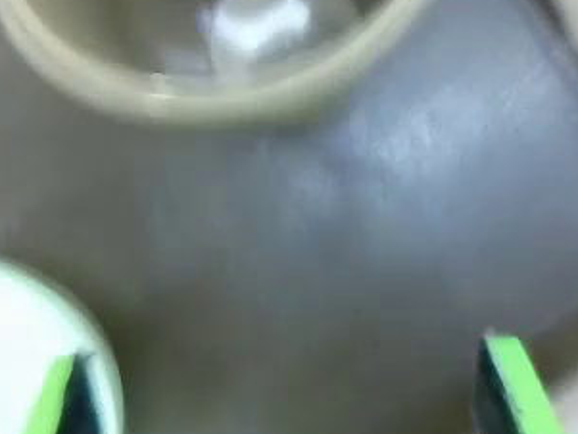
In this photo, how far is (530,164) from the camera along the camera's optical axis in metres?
0.270

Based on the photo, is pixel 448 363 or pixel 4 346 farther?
pixel 448 363

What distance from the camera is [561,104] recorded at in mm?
268

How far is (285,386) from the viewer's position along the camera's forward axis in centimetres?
28.4

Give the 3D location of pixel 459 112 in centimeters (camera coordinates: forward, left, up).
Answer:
(27.0, -6.8, 4.1)

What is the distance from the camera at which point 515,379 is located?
4.84 inches

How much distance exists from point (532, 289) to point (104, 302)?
17.9 cm

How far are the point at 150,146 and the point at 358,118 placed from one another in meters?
0.086

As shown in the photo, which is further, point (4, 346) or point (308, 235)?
point (308, 235)

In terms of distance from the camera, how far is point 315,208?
10.94 inches

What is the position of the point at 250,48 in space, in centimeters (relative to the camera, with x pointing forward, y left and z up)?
(27.3, 1.6, 6.7)

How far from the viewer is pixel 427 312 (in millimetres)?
277

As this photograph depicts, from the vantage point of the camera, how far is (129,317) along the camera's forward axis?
0.288 metres

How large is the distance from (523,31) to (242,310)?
0.533ft

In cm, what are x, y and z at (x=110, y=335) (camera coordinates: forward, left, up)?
(28.9, 7.6, -5.1)

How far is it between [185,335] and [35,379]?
6.6 centimetres

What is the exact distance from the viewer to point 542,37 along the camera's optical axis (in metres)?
0.267

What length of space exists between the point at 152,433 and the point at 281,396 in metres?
0.059

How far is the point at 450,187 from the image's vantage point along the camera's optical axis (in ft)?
0.895

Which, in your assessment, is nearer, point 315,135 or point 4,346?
point 4,346

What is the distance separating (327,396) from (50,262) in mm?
130
